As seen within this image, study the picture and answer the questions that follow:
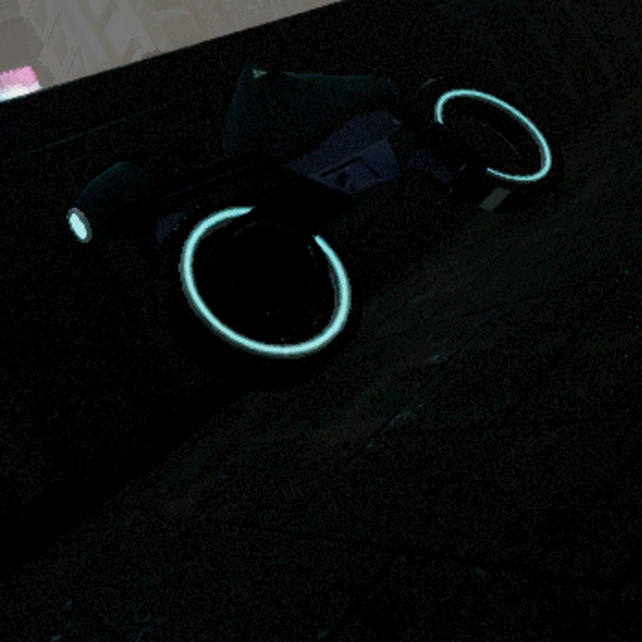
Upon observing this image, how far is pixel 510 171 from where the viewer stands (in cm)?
516

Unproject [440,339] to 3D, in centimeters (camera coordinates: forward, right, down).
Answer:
(233, 43, 6)

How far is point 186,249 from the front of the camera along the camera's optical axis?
2455mm

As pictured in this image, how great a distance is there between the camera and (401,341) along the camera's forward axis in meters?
2.58

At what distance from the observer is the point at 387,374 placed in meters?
2.26

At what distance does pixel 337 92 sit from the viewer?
322cm

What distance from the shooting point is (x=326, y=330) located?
8.39 ft

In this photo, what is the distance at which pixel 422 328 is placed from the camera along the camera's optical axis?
8.53ft

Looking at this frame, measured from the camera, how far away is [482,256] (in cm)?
329

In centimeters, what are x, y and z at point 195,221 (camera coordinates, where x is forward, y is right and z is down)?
(258, -57, -45)

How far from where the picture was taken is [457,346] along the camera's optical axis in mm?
2149
